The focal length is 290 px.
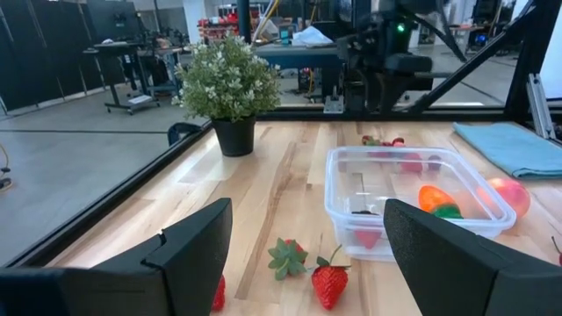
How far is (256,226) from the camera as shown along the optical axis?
0.364 m

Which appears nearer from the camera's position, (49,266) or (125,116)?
(49,266)

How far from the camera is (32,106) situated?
11.132 feet

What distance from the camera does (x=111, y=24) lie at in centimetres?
339.3

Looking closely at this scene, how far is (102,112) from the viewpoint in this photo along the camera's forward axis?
11.615ft

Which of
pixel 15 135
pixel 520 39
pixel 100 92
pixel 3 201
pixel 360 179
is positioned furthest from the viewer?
pixel 100 92

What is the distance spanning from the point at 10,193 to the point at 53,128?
1.462m

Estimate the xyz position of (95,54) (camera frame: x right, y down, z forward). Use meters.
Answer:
(-2.178, -1.227, 3.256)

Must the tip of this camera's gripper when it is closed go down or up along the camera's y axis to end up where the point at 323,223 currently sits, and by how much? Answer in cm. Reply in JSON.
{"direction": "down", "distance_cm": 6.0}

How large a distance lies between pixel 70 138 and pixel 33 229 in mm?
1569

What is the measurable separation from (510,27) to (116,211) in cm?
78.2

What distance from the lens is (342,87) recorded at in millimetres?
722

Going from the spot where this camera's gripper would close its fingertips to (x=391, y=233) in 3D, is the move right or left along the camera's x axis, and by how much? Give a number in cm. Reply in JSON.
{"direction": "right", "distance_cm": 2.8}

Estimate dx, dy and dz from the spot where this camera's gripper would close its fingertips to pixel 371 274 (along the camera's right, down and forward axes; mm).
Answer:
(78, 95, 176)

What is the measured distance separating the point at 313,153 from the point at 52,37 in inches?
164.75

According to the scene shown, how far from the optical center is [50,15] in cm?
324.9

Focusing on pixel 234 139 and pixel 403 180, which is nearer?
pixel 403 180

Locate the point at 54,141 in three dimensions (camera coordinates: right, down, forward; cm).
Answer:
(-224.1, -18.6, 274.6)

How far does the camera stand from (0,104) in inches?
125.47

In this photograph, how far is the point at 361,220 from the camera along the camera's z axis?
0.258 meters

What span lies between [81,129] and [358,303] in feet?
11.853

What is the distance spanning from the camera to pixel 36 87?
3365 millimetres

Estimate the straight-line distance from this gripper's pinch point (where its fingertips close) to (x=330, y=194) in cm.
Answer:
18.5

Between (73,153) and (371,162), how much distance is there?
2.865 meters

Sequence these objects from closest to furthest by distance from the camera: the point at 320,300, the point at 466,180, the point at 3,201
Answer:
the point at 320,300, the point at 466,180, the point at 3,201

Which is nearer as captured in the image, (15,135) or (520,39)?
(520,39)

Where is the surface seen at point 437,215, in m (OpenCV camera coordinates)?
(0.169, 0.060, 0.310)
